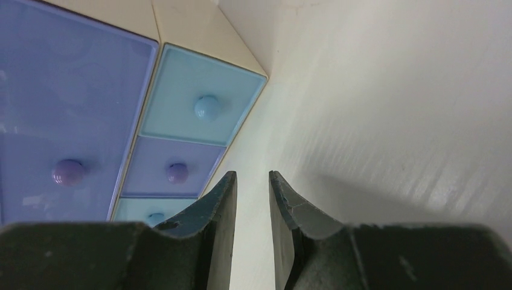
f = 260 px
(1) Relative to where the hand is now, is the blue drawer at (173, 165) left or right?
Solution: left
(2) How far ahead of the fingertips is the blue drawer at (173, 165), measured along the gripper's pointing direction? I need it in centimeters. Leave out the unit.
Solution: 4.9
